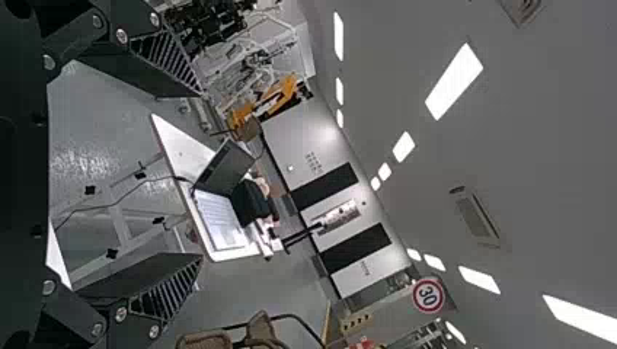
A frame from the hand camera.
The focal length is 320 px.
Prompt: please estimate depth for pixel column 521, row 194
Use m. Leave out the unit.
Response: 2.94

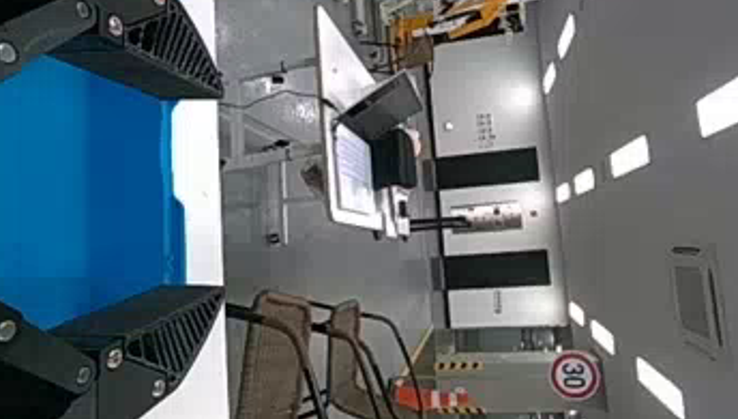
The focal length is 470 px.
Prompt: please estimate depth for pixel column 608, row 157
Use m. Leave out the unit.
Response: 5.75

